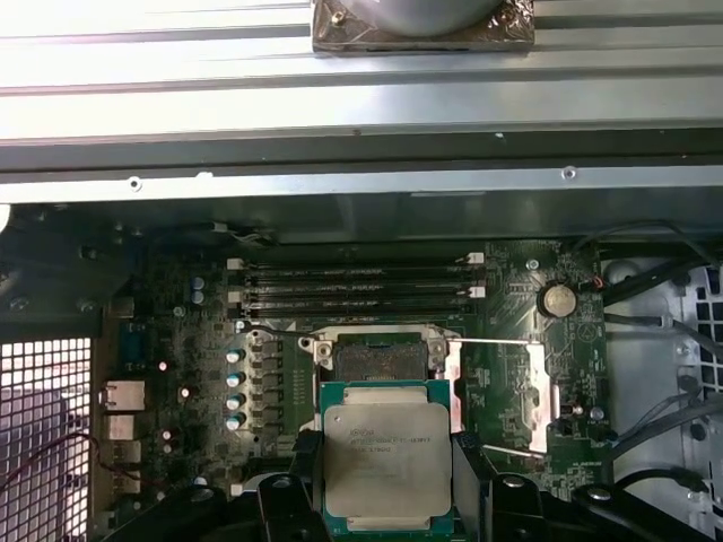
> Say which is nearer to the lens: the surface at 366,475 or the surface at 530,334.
surface at 366,475
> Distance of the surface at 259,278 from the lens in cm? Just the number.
28.6
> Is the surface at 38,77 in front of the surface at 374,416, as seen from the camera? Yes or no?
No
